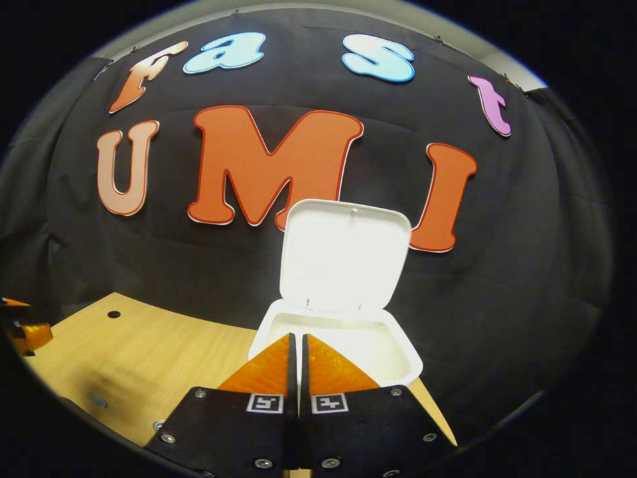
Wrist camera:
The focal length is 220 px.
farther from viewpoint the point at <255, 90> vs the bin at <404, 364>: point at <255, 90>
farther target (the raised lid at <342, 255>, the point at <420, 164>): point at <420, 164>
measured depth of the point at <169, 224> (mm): 442
